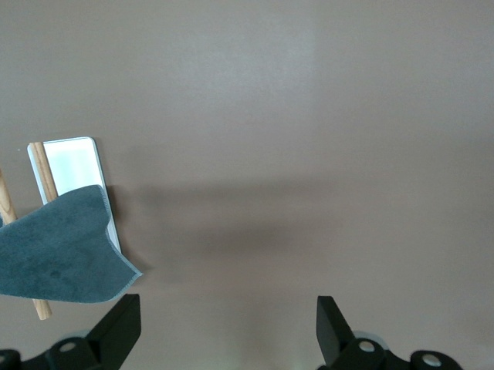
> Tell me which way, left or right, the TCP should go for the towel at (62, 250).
Confirmed: left.
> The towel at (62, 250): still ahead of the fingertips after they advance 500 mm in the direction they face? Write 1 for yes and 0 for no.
0
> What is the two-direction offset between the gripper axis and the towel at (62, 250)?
It's 246 mm to the left and 44 mm down.
